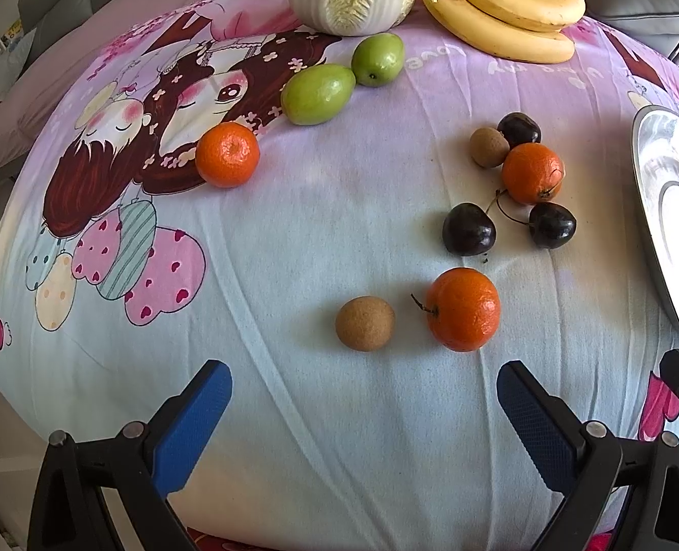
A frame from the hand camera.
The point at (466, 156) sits 17cm from the camera.
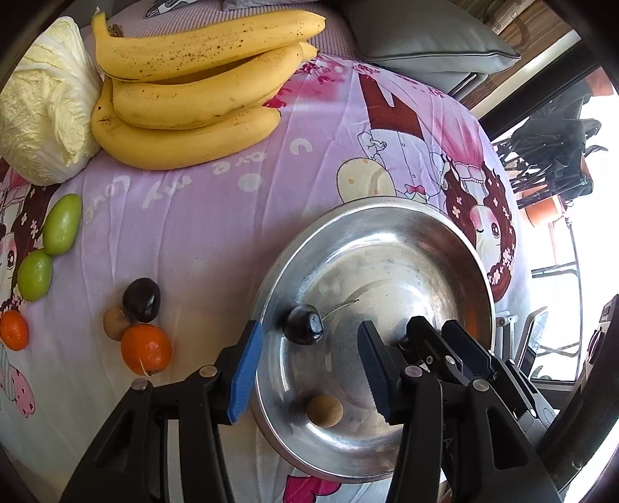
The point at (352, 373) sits 18cm from the camera.
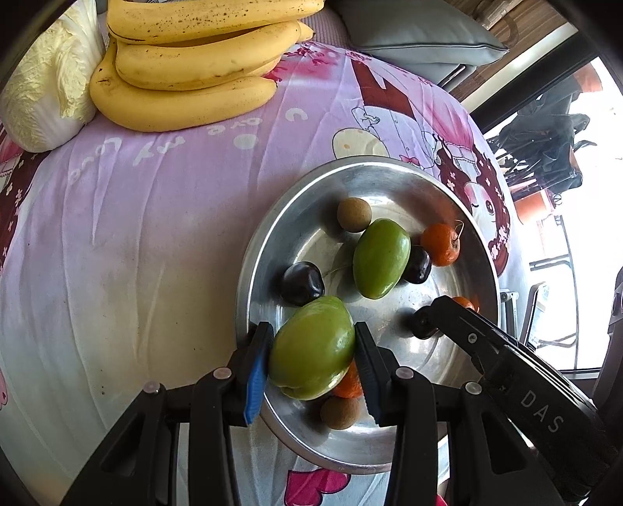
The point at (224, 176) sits 15cm from the camera.
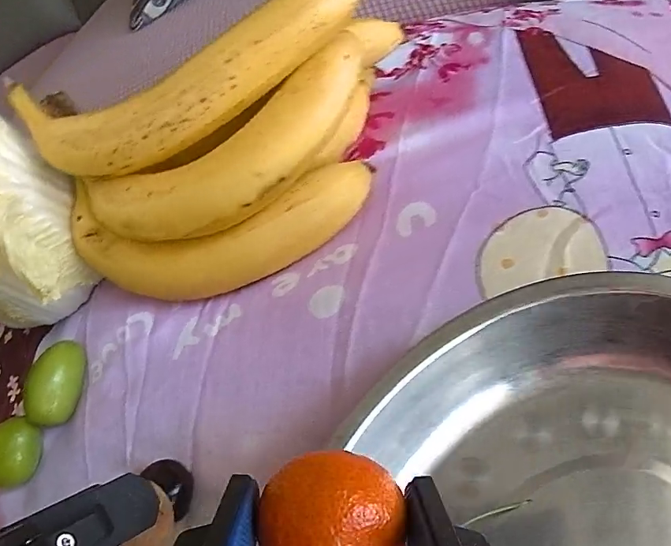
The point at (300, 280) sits 25cm from the camera.
